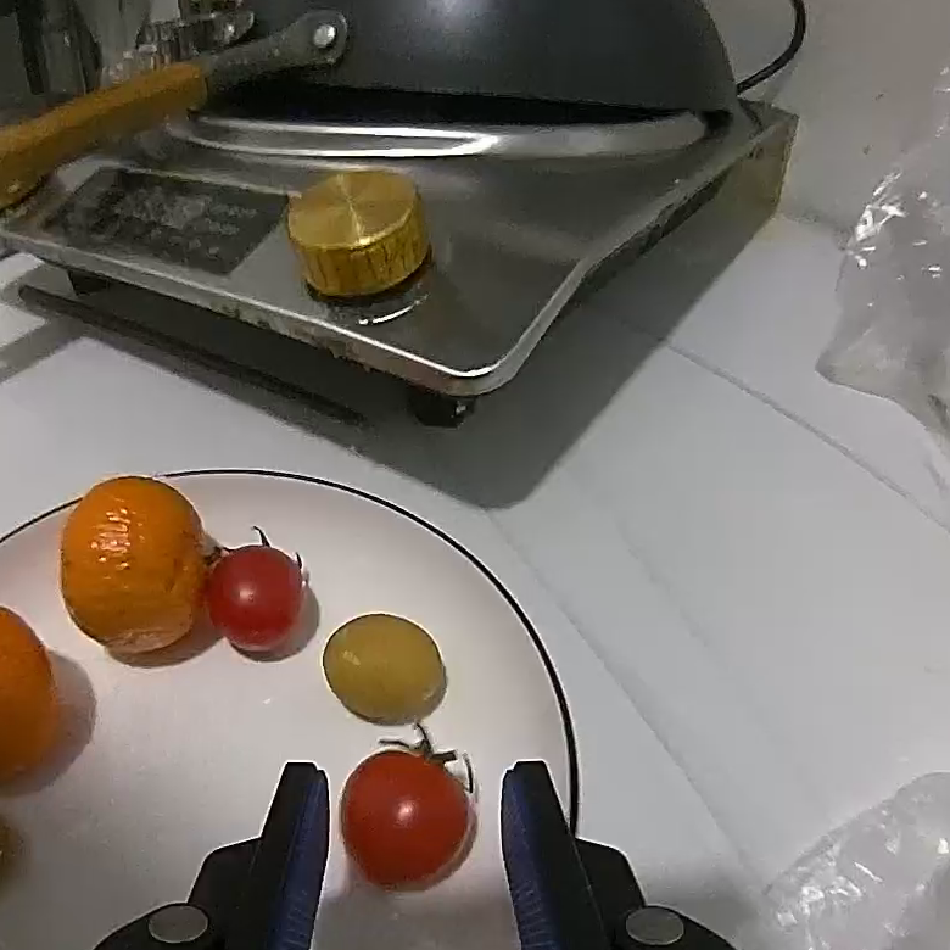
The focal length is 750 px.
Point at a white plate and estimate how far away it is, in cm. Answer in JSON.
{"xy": [177, 748], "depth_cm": 17.7}
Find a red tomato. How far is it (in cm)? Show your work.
Location: (407, 814)
Opposite edges: (356, 768), (445, 865)
Span in pixels = sqrt((445 - 356)**2 + (865 - 768)**2) = 132 px
Actual span ~ 2.7 cm
Distance from the camera = focal length * actual span / span in pixels = 750 * 2.7 / 132 = 15.3 cm
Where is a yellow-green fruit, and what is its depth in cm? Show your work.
Location: (379, 660)
Opposite edges: (324, 669), (443, 669)
Span in pixels = 443 - 324 = 119 px
Actual span ~ 2.8 cm
Distance from the camera = focal length * actual span / span in pixels = 750 * 2.8 / 119 = 17.6 cm
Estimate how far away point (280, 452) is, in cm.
26.1
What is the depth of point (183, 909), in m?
0.079
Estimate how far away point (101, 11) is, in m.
0.650
